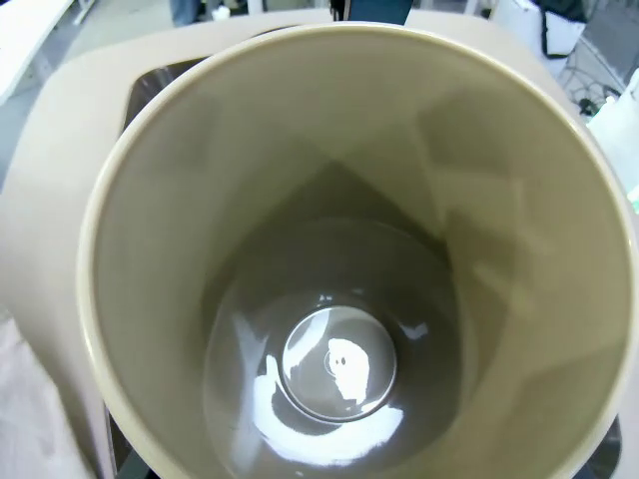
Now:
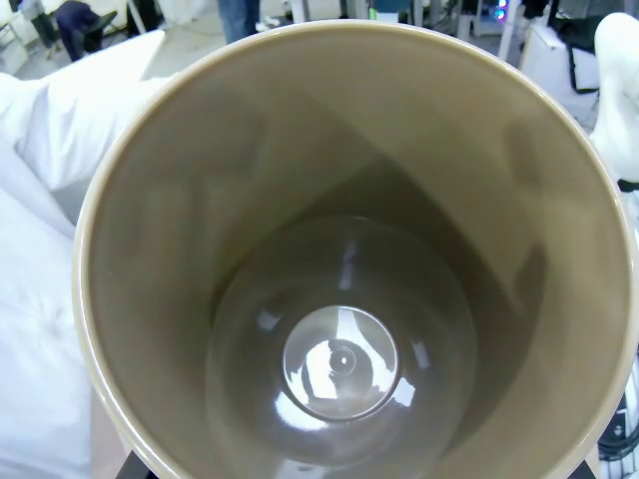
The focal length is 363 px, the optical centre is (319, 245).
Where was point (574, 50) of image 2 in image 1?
[548, 13]
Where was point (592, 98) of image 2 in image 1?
[561, 64]
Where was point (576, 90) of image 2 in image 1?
[546, 54]
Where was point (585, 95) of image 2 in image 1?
[555, 60]
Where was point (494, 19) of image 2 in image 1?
out of view
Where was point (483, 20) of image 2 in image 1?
out of view
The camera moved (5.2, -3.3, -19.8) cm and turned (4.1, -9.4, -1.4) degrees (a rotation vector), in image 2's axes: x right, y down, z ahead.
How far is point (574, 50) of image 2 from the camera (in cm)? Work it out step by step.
Same point in image 1: (548, 13)
Lens distortion: too large to triangulate
Estimated depth ≈ 138.2 cm
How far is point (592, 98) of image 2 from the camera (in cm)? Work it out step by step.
Same point in image 1: (561, 64)
Lens distortion: too large to triangulate
Estimated depth ≈ 162.9 cm
